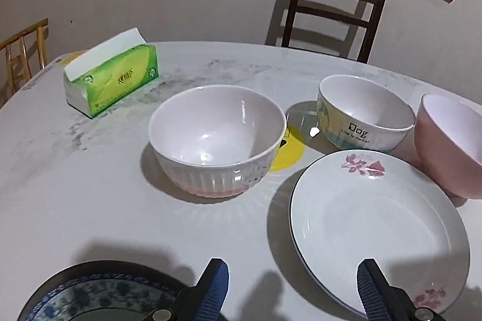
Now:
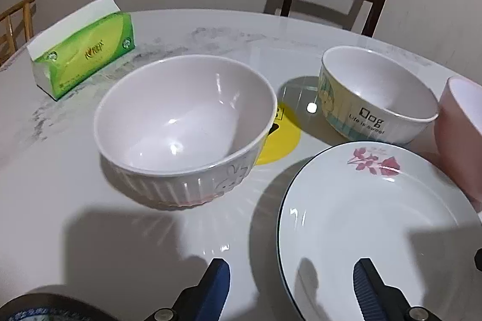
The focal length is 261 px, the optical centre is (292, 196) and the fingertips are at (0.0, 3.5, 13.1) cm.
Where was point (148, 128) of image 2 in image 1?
[187, 140]
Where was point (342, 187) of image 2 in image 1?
[339, 185]
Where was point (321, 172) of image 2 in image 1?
[321, 174]
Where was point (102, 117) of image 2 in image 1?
[153, 129]
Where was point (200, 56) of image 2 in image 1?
[225, 86]
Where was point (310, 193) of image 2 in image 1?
[312, 189]
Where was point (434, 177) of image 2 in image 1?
[415, 177]
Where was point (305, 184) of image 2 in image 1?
[308, 183]
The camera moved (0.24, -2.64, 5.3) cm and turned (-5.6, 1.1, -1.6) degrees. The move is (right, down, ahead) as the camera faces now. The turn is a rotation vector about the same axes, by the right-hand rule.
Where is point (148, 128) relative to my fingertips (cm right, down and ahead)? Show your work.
Same point in image 1: (187, 140)
Lens distortion: too large to triangulate
Depth by eye ≈ 17.2 cm
Right of the camera ≈ -11.0 cm
Down from the camera ≈ -5.2 cm
From the fingertips = (right, down, depth) − fingertips = (-11.0, -5.2, 17.2) − (0.0, 3.5, 13.1) = (-11.0, -8.7, 4.1) cm
Between the fingers? no
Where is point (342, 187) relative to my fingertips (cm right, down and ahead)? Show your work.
Same point in image 1: (339, 185)
Lens distortion: small
Without the rotation = (339, 185) rotated by (5.6, -1.1, 1.6) degrees = (335, 161)
Shift in y = 161 − 187 = -26 px
Pixels from centre = 161 − 196 = -35 px
Depth = (focal length × move down − pixels from centre × move ahead) ÷ shift = (261 × (-2.64) − (-35) × 5.3) ÷ (-26) = (-689.04 − (-185.5)) ÷ (-26) = -503.54 ÷ (-26) = 19.4 cm
Right of the camera = (x − centre x) × depth ÷ focal length = (342 − 292) × 19.4 ÷ 261 = 3.7 cm
Down from the camera = (y − centre y) × depth ÷ focal length = (187 − 196) × 19.4 ÷ 261 = -0.7 cm
From the fingertips = (right, down, depth) − fingertips = (3.7, -0.7, 19.4) − (0.0, 3.5, 13.1) = (3.7, -4.2, 6.3) cm
Between the fingers? no
